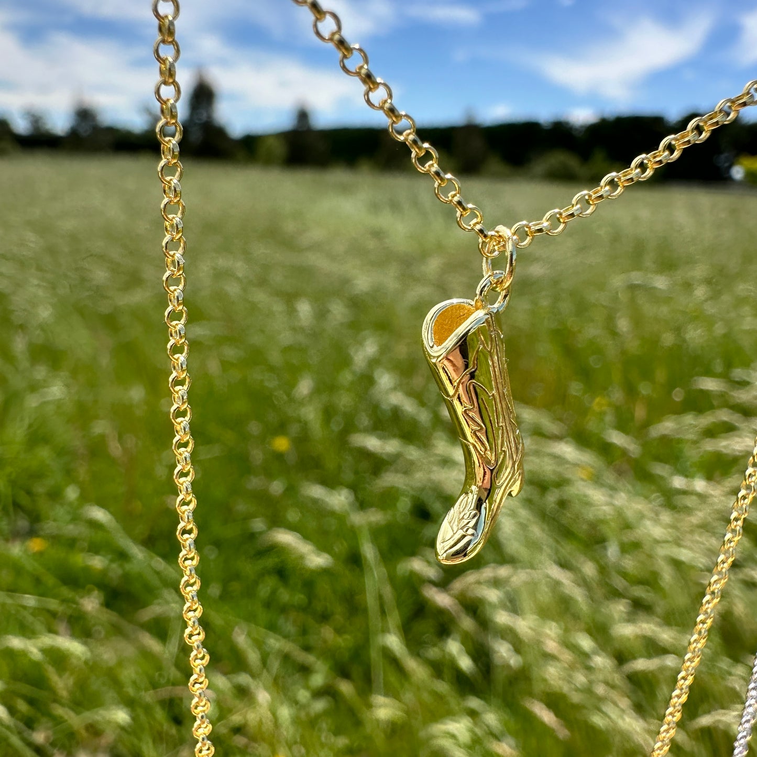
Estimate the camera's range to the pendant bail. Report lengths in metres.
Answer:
0.076 m
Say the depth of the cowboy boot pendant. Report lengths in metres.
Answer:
0.073 m
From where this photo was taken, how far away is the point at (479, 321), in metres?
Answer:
0.072 m
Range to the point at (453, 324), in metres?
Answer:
0.072 m
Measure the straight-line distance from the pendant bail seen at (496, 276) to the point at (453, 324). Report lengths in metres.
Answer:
0.006 m
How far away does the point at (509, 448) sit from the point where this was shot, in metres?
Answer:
0.075 m
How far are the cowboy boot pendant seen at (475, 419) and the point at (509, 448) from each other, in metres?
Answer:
0.004 m
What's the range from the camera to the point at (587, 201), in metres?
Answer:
0.076 m
